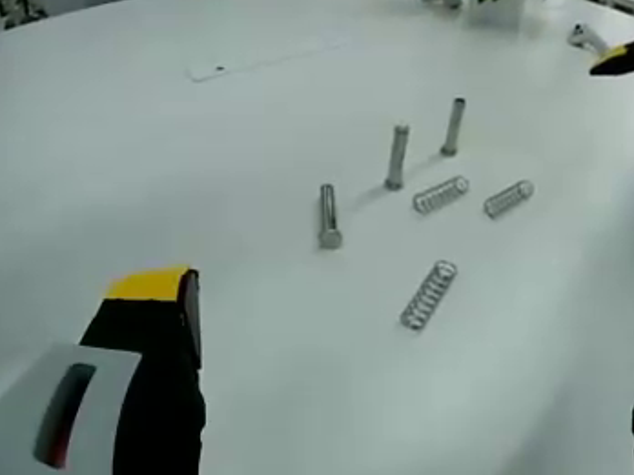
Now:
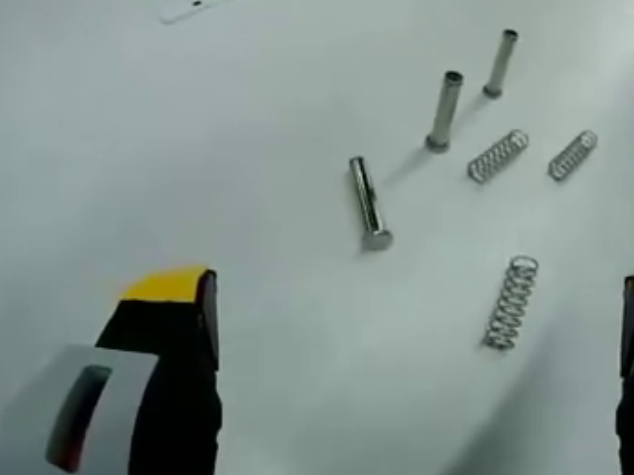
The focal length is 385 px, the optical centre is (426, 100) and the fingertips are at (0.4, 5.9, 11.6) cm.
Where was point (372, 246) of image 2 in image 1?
[327, 244]
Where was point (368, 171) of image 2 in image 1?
[335, 196]
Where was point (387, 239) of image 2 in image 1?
[338, 239]
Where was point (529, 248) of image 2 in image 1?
[453, 259]
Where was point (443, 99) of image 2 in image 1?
[395, 147]
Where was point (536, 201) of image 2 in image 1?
[470, 230]
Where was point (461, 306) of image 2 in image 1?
[389, 294]
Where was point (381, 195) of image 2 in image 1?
[341, 214]
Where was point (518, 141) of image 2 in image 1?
[459, 185]
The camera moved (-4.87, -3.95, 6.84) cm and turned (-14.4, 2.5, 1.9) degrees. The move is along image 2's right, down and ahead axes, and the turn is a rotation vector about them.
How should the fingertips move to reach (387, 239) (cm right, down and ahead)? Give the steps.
Same point in image 1: (338, 239)
Lens distortion: small
Corrected for the turn = (338, 239) rotated by (14.4, -2.5, -1.9) degrees = (328, 141)
Parallax in y = 141 - 239 = -98 px
Pixels from centre = 141 - 100 = 41 px
Depth = (focal length · move down - pixels from centre · move ahead) / parallax = (385 · (-3.95) - 41 · 6.84) / (-98) = (-1520.75 - 280.44) / (-98) = -1801.19 / (-98) = 18.4 cm
Right of the camera ≈ -2.0 cm
Down from the camera ≈ 7.0 cm
Offset = (right, down, depth) - fingertips = (-2.0, 7.0, 18.4) - (0.4, 5.9, 11.6) = (-2.4, 1.1, 6.8) cm
Is that point where the fingertips would close? no
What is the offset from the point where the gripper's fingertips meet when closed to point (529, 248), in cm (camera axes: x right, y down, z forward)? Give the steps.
Same point in image 1: (453, 259)
Lens distortion: large, but it mostly cancels out here
Corrected for the turn = (453, 259) rotated by (14.4, -2.5, -1.9) degrees = (438, 154)
Parallax in y = 154 - 248 = -94 px
Pixels from centre = 154 - 100 = 54 px
Depth = (focal length · move down - pixels from centre · move ahead) / parallax = (385 · (-3.95) - 54 · 6.84) / (-94) = (-1520.75 - 369.36) / (-94) = -1890.11 / (-94) = 20.1 cm
Right of the camera ≈ 5.8 cm
Down from the camera ≈ 8.4 cm
Offset = (right, down, depth) - fingertips = (5.8, 8.4, 20.1) - (0.4, 5.9, 11.6) = (5.4, 2.5, 8.5) cm
Is that point where the fingertips would close? no
